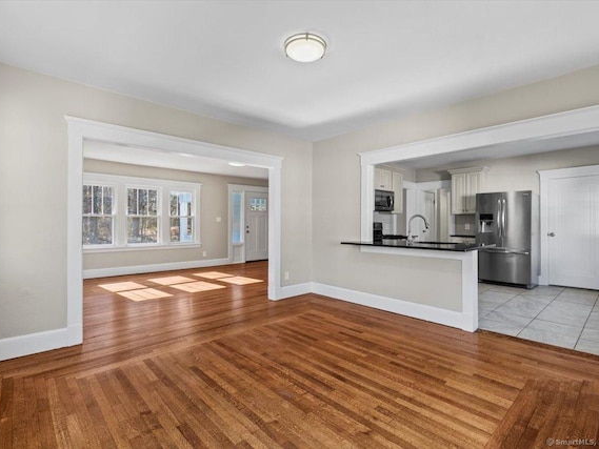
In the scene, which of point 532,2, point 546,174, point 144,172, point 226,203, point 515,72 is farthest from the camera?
point 226,203

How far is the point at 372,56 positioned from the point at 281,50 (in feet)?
2.45

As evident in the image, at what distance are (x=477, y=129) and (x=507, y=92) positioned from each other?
1.43ft

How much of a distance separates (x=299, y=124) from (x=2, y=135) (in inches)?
122

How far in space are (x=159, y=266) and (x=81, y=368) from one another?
533 centimetres

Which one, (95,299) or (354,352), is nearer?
(354,352)

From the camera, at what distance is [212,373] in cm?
254

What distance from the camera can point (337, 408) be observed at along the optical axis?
81.2 inches

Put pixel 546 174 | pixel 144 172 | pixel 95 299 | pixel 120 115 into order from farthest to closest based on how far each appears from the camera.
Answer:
pixel 144 172 → pixel 546 174 → pixel 95 299 → pixel 120 115

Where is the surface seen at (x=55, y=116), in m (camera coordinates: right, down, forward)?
(-2.29, -1.02, 3.05)

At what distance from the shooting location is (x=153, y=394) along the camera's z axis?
7.34 ft

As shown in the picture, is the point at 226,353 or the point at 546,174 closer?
the point at 226,353

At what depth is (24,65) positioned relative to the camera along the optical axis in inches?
113

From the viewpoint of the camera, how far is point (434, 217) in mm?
7718

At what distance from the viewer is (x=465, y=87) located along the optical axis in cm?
323

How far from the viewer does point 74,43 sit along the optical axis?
2503 millimetres

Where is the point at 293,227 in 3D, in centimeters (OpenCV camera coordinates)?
(-10, 5, 513)

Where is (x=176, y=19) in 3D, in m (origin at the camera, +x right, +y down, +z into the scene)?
(-0.83, -1.39, 2.20)

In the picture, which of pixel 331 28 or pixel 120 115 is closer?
pixel 331 28

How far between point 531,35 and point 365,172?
2.48m

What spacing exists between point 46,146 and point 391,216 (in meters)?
6.25

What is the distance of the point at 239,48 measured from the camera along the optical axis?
255cm

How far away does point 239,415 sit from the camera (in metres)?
1.99
